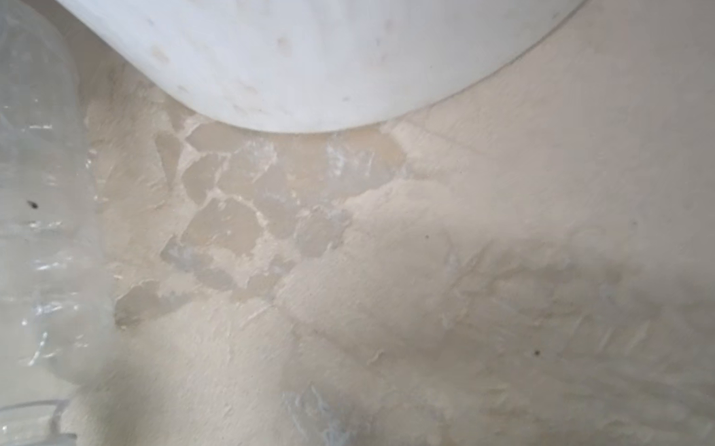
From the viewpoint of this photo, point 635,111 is 14.0 centimeters away.
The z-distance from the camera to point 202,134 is 17.2 centimeters.
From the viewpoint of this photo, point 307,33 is 11.2 centimeters away.
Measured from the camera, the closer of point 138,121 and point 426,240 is point 426,240.
